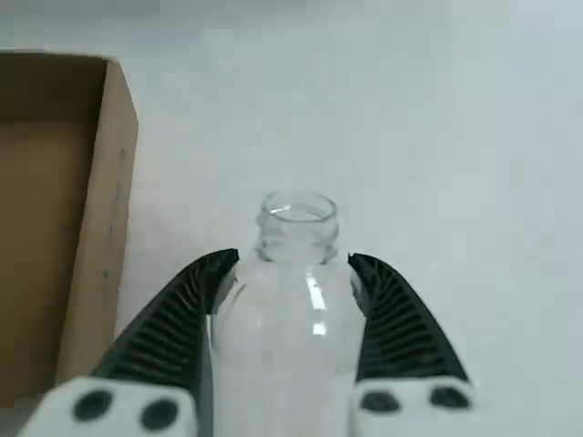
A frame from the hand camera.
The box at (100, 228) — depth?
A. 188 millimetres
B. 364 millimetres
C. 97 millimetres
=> A
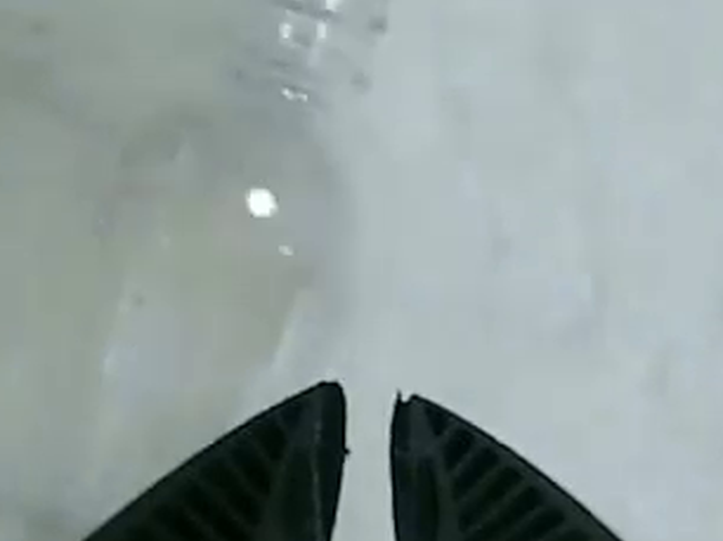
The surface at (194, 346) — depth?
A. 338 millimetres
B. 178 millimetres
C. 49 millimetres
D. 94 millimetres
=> B
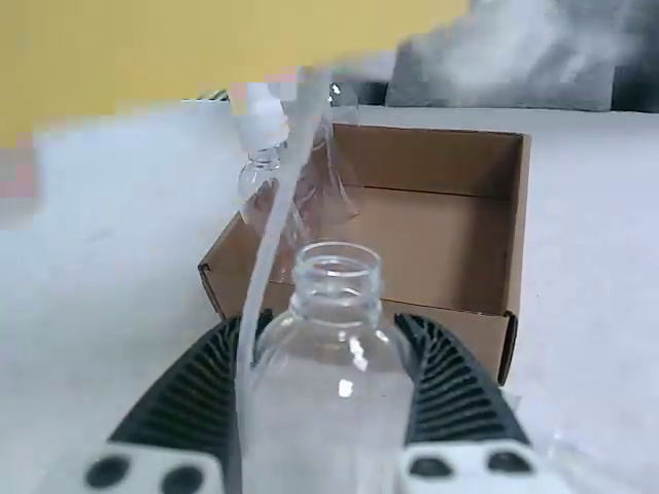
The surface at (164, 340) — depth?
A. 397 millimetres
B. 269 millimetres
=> B
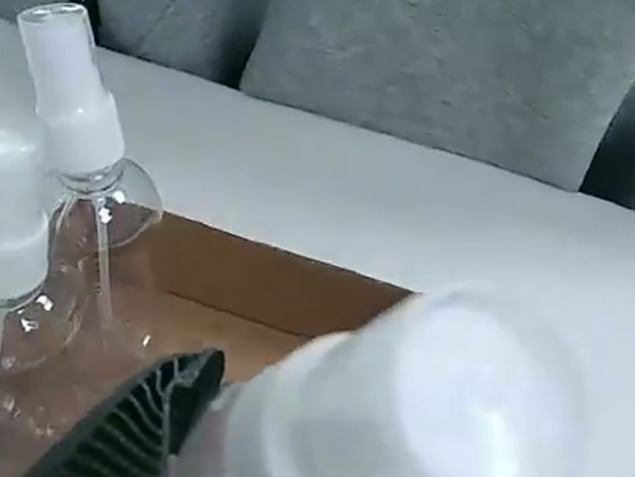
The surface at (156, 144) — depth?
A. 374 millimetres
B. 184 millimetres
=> A
